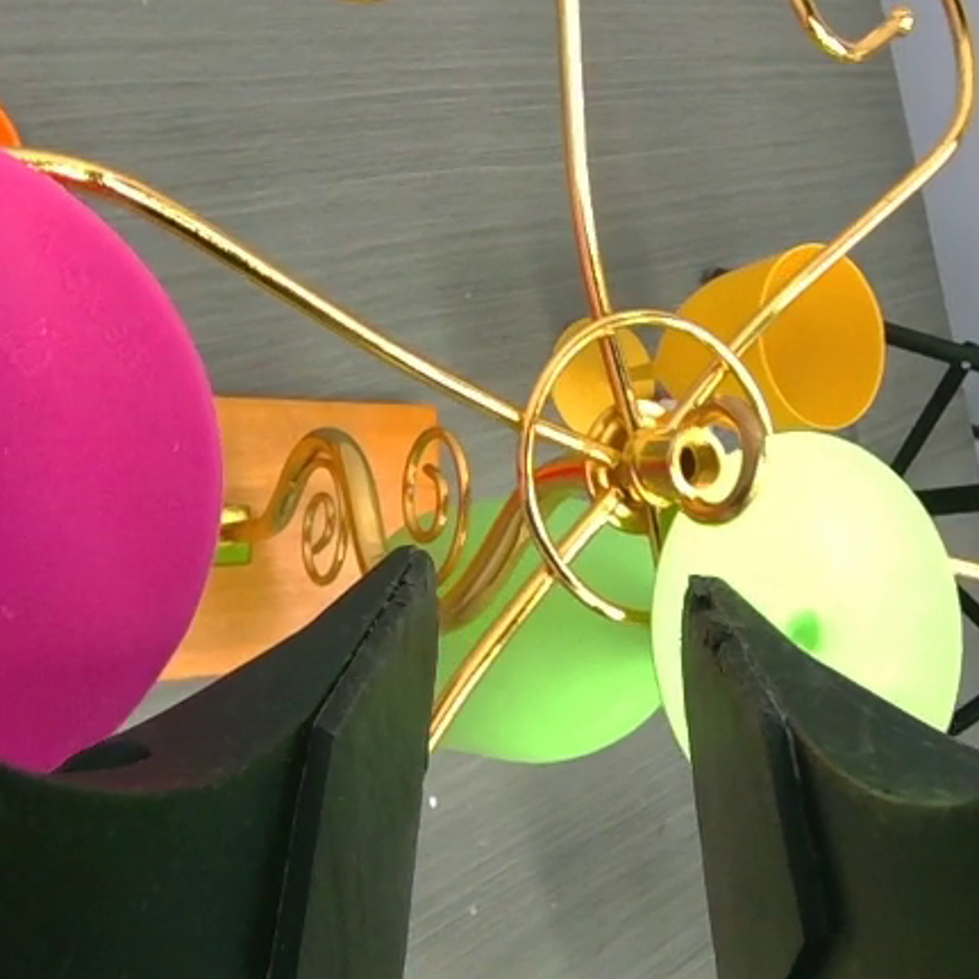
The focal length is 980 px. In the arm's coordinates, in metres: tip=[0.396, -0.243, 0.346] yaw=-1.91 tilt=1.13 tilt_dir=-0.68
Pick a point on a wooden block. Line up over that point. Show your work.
Wooden block: pixel (264, 598)
Going straight down, the gripper lands at: (123, 600)
Offset right in the image ≈ 0.054 m
Offset up in the image ≈ 0.001 m
Image right, in the arm's axes = (cos(yaw), sin(yaw)) = (cos(-1.91), sin(-1.91)) = (-0.333, -0.943)
Image up, in the arm's axes = (-sin(yaw), cos(yaw)) = (0.943, -0.333)
Move = offset right × image right + offset up × image up = 0.054 × (-0.333, -0.943) + 0.001 × (0.943, -0.333) = (-0.017, -0.051) m
New position = tip + move = (0.396, -0.243) + (-0.017, -0.051) = (0.379, -0.294) m
Distance to move = √((-0.017)² + (-0.051)²) = 0.054 m
Lined up before moving (within 0.02 m)? 0.054 ≥ 0.02, so no
